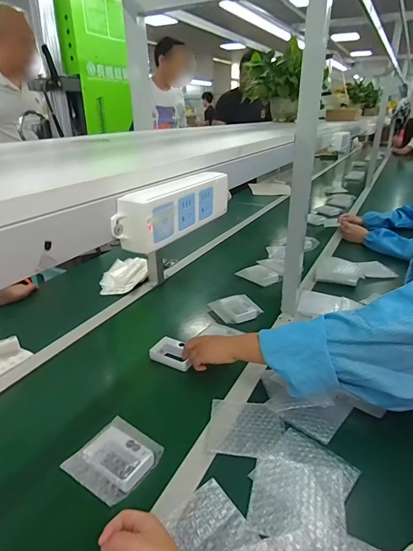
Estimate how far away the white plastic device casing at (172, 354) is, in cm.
78.2
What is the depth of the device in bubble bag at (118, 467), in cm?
55.4
